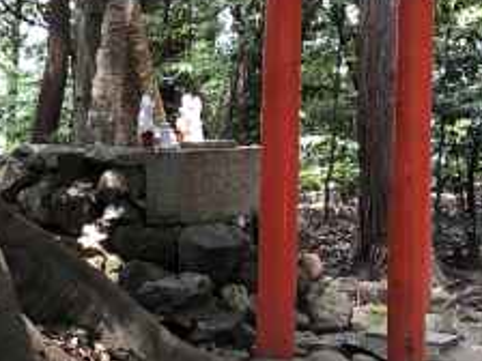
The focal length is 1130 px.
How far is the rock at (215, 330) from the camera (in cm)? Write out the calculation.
Edge pixels: (194, 326), (244, 329)
Real size ≈ 30.4 cm
Size in the image = sqrt((244 - 194)^2 + (329 - 326)^2) = 50 px
Depth = focal length * real size / size in the image = 1130 * 30.4 / 50 = 687.0 cm
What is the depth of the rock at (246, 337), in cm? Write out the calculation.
Edge pixels: (245, 321), (244, 351)
Real size ≈ 18.1 cm
Size in the image = sqrt((245 - 244)^2 + (351 - 321)^2) = 30 px
Depth = focal length * real size / size in the image = 1130 * 18.1 / 30 = 681.8 cm
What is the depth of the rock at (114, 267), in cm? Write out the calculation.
Edge pixels: (113, 253), (113, 281)
Real size ≈ 18.0 cm
Size in the image = 281 - 253 = 28 px
Depth = focal length * real size / size in the image = 1130 * 18.0 / 28 = 726.4 cm
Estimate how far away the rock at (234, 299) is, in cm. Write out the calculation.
Edge pixels: (221, 298), (253, 298)
Real size ≈ 20.6 cm
Size in the image = 253 - 221 = 32 px
Depth = focal length * real size / size in the image = 1130 * 20.6 / 32 = 727.4 cm
